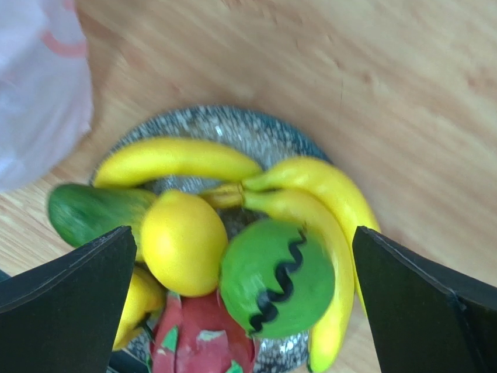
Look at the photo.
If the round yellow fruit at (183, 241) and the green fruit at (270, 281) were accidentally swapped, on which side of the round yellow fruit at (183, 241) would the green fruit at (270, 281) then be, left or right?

left

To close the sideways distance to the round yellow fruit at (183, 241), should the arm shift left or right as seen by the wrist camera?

left

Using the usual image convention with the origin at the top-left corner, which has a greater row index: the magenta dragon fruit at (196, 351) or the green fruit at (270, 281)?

the magenta dragon fruit

